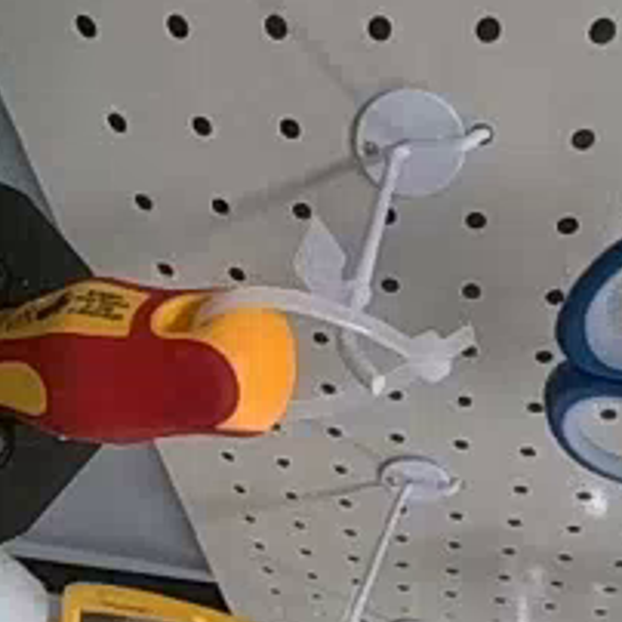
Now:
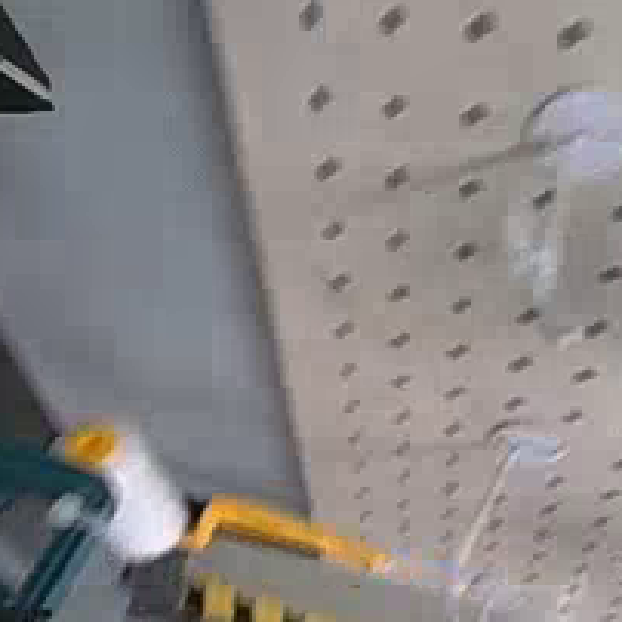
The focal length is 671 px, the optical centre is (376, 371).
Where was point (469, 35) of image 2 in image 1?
[269, 34]
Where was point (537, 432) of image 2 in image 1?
[427, 465]
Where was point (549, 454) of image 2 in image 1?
[442, 488]
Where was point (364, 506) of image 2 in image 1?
[264, 560]
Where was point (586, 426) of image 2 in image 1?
[477, 453]
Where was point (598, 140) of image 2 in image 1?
[425, 148]
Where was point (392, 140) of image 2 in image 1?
[207, 162]
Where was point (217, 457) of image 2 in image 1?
[105, 521]
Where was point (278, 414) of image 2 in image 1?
[160, 469]
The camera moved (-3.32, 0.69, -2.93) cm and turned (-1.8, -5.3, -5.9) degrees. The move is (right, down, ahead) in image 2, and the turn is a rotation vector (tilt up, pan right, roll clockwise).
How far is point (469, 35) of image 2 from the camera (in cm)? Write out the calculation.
Match in image 1: (269, 34)
Lens distortion: small
Without the rotation = (269, 34) rotated by (1.8, 5.3, 5.9) degrees = (367, 4)
Disparity in x = 367 − 469 = -102 px
Pixels from centre = 367 − 376 = -9 px
Depth = (focal length × move right − pixels from centre × move ahead) ÷ disparity = (671 × (-3.32) − (-9) × (-2.93)) ÷ (-102) = (-2227.72 − 26.37) ÷ (-102) = -2254.09 ÷ (-102) = 22.1 cm
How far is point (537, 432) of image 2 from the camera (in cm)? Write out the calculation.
Match in image 1: (427, 465)
Lens distortion: small
Without the rotation = (427, 465) rotated by (1.8, 5.3, 5.9) degrees = (481, 452)
Disparity in x = 481 − 537 = -56 px
Pixels from centre = 481 − 376 = 105 px
Depth = (focal length × move right − pixels from centre × move ahead) ÷ disparity = (671 × (-3.32) − 105 × (-2.93)) ÷ (-56) = (-2227.72 − (-307.65)) ÷ (-56) = -1920.07 ÷ (-56) = 34.3 cm
